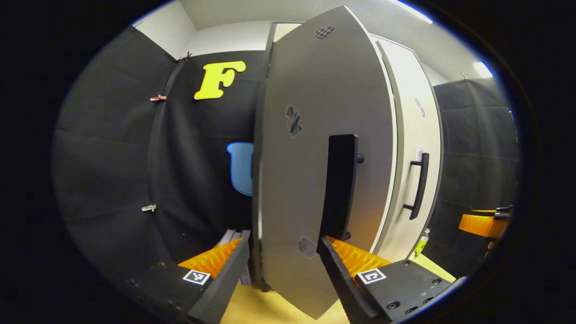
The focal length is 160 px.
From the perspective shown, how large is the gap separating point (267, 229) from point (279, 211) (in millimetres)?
88

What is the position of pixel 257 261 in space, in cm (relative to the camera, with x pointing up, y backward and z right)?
(-33.7, -37.7, -8.9)

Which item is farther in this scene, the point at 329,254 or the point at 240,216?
the point at 240,216

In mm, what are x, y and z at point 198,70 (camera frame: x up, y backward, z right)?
(703, -754, -588)

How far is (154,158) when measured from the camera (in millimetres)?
672

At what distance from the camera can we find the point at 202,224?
818 mm

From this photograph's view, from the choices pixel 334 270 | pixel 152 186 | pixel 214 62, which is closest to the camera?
pixel 334 270

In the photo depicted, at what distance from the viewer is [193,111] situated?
769 mm

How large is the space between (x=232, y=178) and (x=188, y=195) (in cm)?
31.4

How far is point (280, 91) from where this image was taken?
29.3cm

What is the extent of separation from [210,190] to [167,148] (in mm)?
402

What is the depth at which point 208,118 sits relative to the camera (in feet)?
2.61

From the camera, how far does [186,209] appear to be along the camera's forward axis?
30.97 inches

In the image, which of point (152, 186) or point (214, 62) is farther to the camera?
point (214, 62)

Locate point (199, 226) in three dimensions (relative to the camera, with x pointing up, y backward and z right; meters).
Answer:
(-0.470, -0.813, -0.565)

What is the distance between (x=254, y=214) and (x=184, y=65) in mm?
1183

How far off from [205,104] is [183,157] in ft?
1.23

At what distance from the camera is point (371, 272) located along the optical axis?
0.06 m

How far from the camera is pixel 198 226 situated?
2.656 ft

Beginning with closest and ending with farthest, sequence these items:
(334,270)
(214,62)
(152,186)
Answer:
(334,270) < (152,186) < (214,62)

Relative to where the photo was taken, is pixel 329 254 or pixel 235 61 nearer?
pixel 329 254

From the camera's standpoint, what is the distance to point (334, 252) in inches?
3.99

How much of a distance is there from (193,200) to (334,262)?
37.47 inches
